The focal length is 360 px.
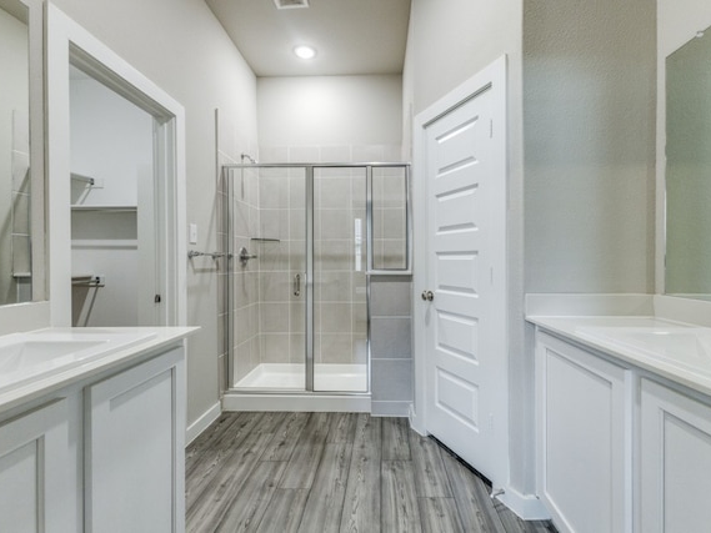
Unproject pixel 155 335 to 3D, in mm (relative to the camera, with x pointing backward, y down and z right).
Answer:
(-1161, 218, -631)

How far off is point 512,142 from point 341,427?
203 centimetres

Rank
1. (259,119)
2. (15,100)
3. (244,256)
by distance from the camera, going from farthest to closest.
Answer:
(259,119) > (244,256) > (15,100)

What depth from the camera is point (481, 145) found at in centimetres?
178

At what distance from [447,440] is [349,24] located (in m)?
3.01

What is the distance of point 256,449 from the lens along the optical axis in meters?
2.17

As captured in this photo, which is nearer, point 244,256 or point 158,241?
point 158,241

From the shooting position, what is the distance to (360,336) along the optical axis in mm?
3309

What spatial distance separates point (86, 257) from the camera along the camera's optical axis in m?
2.83

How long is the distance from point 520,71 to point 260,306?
2668 millimetres

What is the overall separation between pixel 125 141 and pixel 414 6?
2364 millimetres

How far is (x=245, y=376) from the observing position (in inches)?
119

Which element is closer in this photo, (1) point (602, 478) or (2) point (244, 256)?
(1) point (602, 478)

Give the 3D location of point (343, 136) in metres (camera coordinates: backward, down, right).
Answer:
(-3.56, -1.28, -0.12)

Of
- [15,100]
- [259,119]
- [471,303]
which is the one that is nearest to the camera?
[15,100]

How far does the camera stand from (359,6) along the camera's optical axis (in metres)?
2.58

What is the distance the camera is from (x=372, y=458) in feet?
6.72

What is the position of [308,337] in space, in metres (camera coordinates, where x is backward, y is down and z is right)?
(-3.00, 0.59, -0.39)

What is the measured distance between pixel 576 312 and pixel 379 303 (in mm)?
1307

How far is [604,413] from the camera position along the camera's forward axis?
1080 millimetres

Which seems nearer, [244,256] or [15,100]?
[15,100]

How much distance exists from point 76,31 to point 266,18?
1648 millimetres

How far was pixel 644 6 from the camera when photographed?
1540 millimetres
